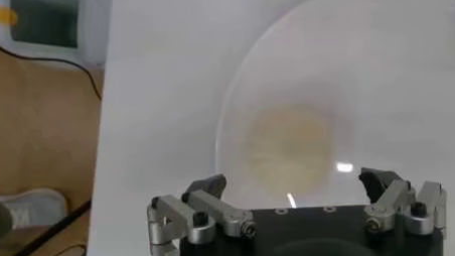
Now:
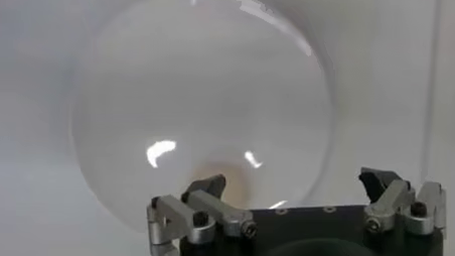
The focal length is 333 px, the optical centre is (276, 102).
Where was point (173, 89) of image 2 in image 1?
[336, 118]
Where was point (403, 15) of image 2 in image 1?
out of view
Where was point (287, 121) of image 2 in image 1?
out of view
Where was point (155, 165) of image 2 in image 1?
hidden
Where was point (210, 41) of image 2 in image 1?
[384, 57]
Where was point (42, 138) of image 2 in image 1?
[181, 177]
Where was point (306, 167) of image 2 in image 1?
out of view
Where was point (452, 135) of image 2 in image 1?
out of view
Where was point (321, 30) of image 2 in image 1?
out of view
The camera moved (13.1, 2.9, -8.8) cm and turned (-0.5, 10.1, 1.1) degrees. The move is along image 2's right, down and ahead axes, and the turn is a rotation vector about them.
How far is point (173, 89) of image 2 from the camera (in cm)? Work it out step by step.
Same point in image 1: (336, 118)
Lens distortion: small
With the camera's turn undone = (336, 118) rotated by (0.5, -10.1, -1.1) degrees = (277, 114)
Shift in x = 277 − 173 = 104 px
Pixels from centre = 277 − 276 = 1 px
Depth = (focal length × move right − pixels from centre × move ahead) / shift = (333 × 13.1 − 1 × (-8.8)) / 104 = (4362.3 − (-8.8)) / 104 = 4371.1 / 104 = 42.0 cm
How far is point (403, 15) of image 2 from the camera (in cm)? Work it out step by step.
Same point in image 1: out of view, so can't triangulate
Estimated depth ≈ 49.8 cm
